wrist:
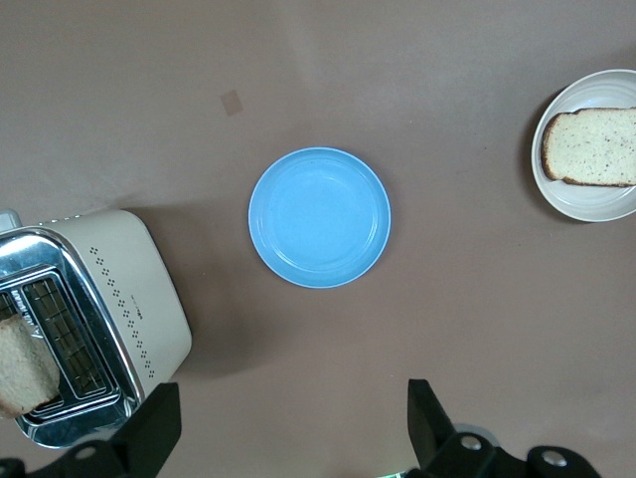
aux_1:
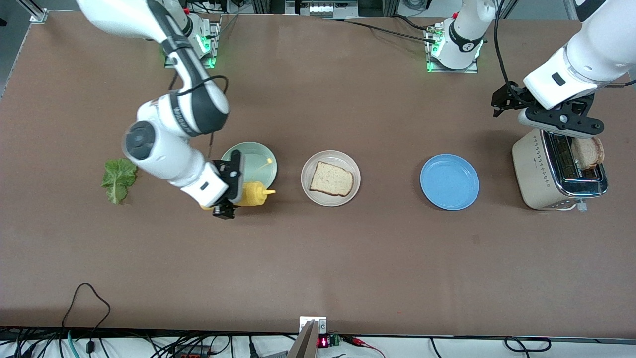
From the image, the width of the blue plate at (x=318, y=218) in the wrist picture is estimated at 20.1cm.
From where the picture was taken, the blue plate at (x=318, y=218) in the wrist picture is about 55.2cm away.
